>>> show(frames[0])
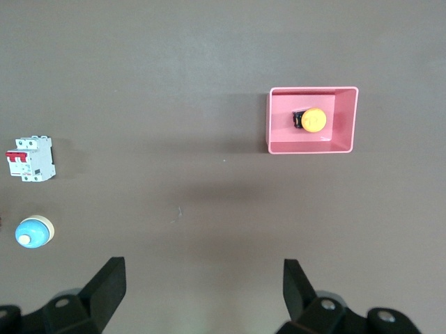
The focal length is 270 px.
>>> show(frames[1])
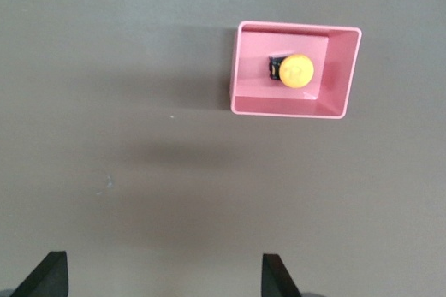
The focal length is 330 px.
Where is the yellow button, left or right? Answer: Right
